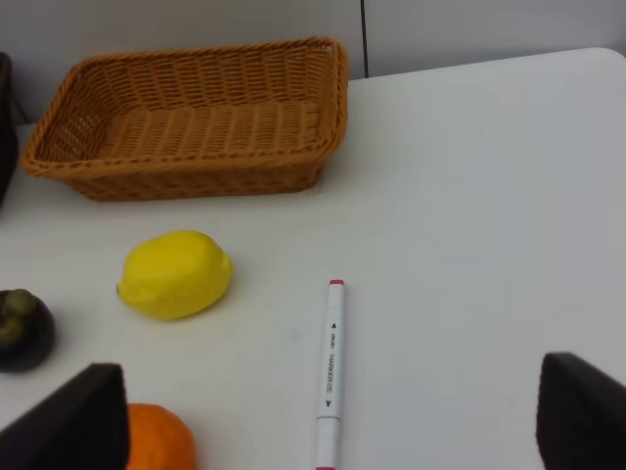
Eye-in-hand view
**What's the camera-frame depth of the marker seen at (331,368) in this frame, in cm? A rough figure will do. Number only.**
41

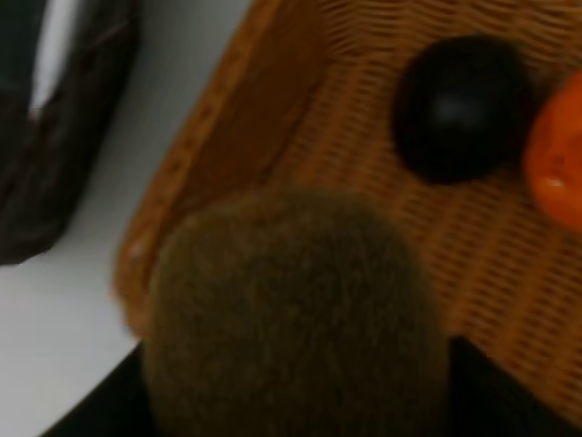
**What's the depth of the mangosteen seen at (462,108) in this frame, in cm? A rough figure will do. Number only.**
26

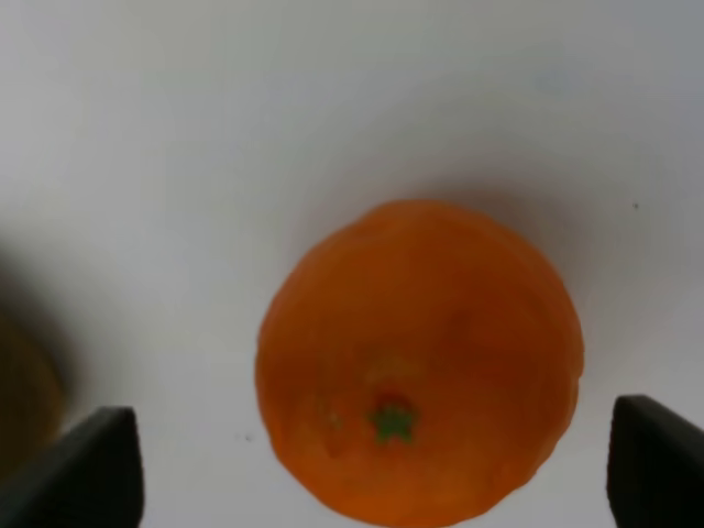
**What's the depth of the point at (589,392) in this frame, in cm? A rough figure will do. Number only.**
18

